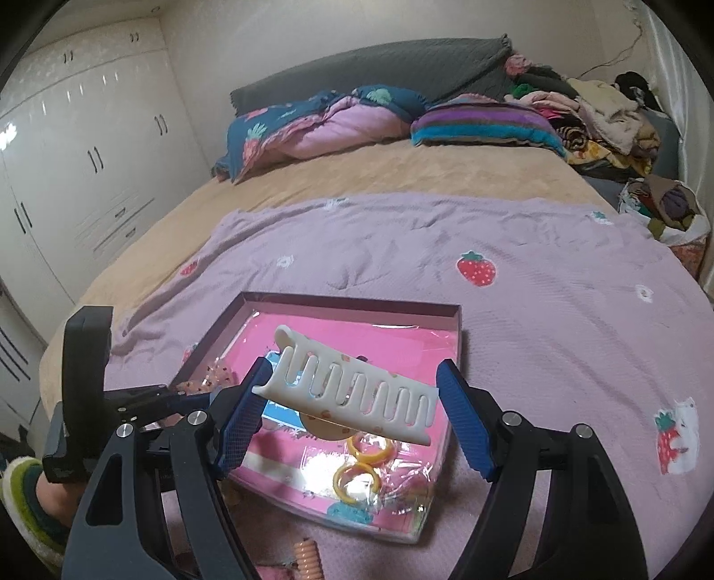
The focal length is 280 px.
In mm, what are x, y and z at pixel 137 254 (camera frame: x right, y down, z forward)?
(-929, -167, 886)

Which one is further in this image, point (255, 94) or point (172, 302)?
point (255, 94)

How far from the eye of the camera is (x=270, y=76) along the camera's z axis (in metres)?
1.627

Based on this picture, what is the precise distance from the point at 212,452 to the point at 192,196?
172.9cm

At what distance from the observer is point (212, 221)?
0.842 meters

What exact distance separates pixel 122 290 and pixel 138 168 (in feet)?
6.253

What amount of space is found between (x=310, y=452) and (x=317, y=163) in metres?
1.097

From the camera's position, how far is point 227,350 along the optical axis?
34.8cm

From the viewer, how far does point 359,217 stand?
53.2 cm

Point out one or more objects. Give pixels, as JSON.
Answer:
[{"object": "yellow rings", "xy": [364, 466]}]

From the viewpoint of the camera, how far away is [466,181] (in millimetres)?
609

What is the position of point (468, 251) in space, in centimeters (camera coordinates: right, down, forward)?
(17.1, -6.2, 38.5)

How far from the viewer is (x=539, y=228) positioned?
0.391 m

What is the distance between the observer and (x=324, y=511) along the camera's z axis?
0.175 meters

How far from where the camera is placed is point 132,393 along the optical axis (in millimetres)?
172

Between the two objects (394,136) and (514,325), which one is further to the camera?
(394,136)

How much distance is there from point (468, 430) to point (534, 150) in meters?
1.076
